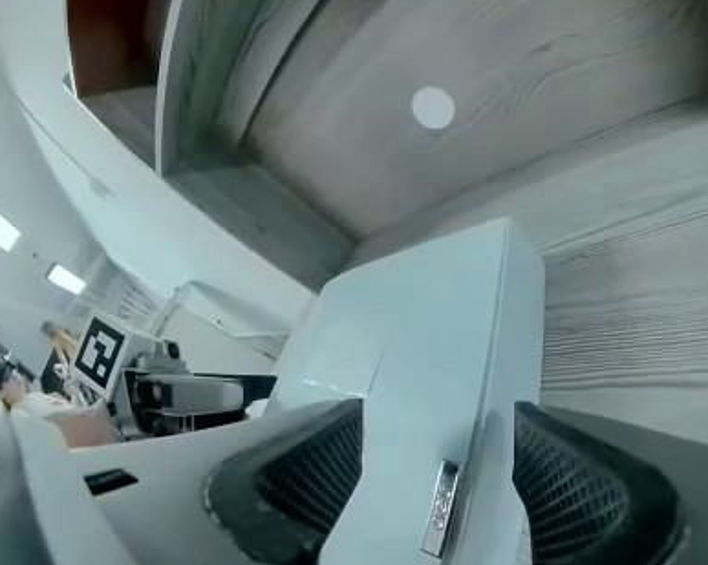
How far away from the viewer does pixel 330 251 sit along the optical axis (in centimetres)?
52.6

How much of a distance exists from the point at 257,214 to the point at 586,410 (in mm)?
492

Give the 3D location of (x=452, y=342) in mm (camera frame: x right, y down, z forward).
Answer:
(49, 32, 134)

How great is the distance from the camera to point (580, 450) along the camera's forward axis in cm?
4.6

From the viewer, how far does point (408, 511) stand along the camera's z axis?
10.2 cm

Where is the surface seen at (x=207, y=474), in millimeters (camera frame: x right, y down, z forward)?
(-34, 41, 53)

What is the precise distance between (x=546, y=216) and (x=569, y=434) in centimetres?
20.5

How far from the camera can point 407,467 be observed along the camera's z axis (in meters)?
0.112

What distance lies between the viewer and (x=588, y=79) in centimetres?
15.5

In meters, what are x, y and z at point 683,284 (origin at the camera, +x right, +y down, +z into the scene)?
(0.173, 0.004, 0.082)

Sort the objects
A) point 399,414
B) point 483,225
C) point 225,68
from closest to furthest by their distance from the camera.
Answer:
point 399,414, point 483,225, point 225,68

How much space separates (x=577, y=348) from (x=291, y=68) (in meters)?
0.410

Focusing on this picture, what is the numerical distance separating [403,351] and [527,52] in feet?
0.918

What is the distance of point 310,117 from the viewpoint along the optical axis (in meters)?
0.352

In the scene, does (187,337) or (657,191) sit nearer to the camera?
(657,191)

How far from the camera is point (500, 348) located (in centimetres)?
11.4

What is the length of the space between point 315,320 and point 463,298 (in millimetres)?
193

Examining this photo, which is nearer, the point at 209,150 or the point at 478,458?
the point at 478,458

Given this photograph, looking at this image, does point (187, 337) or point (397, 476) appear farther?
point (187, 337)

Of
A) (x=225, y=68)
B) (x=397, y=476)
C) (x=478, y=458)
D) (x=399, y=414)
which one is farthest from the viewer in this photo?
(x=225, y=68)

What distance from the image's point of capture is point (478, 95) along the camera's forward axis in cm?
22.9

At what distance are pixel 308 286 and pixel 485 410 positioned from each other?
419 millimetres

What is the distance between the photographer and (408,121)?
0.965ft
